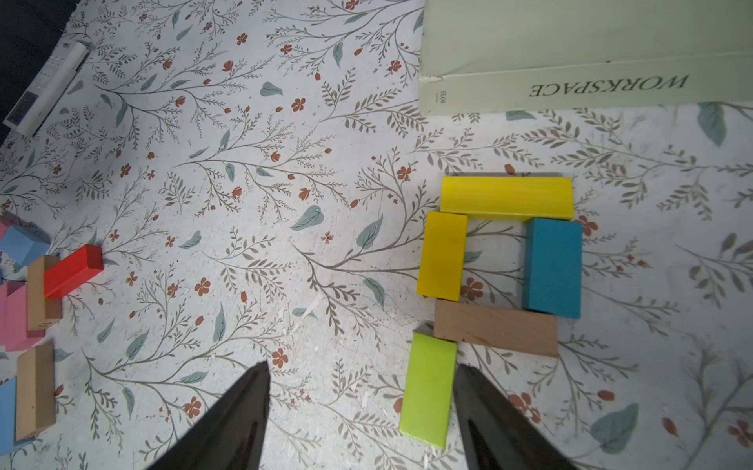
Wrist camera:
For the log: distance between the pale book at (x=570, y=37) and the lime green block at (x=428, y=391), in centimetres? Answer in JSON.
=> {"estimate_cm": 25.3}
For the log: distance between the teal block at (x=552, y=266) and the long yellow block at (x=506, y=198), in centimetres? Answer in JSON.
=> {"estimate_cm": 5.4}
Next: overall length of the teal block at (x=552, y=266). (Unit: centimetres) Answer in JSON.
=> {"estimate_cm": 6.0}
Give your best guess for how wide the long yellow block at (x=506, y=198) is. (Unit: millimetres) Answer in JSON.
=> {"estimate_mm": 33}
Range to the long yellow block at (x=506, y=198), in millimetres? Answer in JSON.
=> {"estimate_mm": 197}
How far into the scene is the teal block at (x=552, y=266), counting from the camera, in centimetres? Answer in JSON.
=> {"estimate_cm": 17.8}
